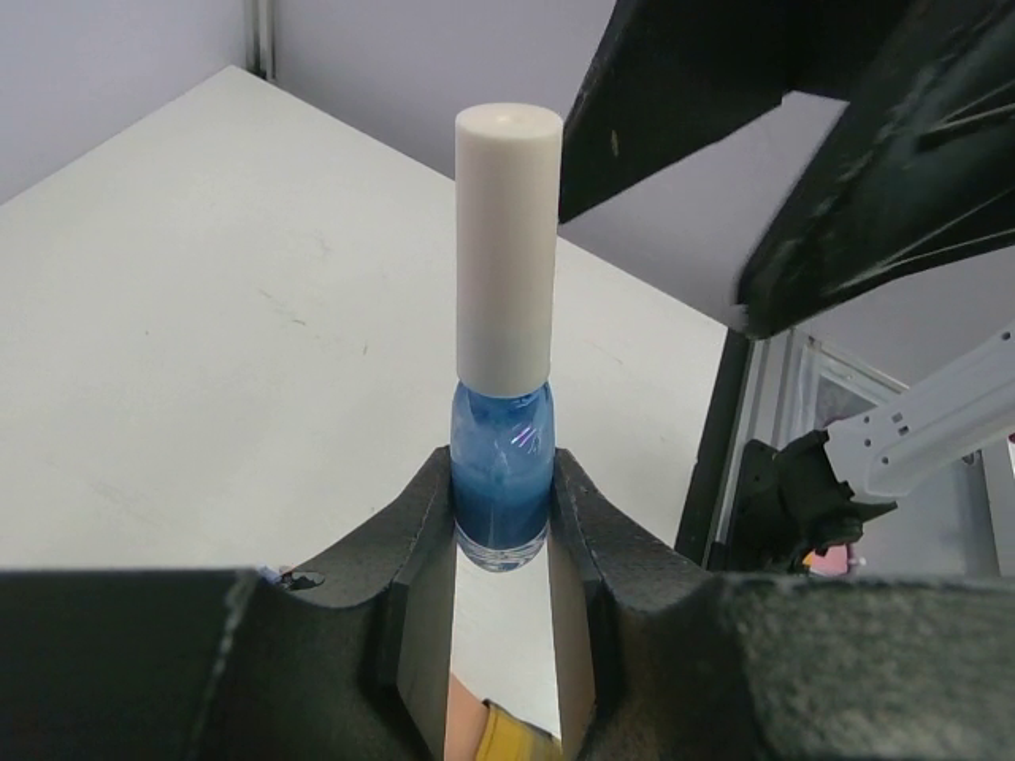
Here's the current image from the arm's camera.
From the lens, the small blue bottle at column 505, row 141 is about 79 millimetres away.
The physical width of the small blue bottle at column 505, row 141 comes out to 15 millimetres.
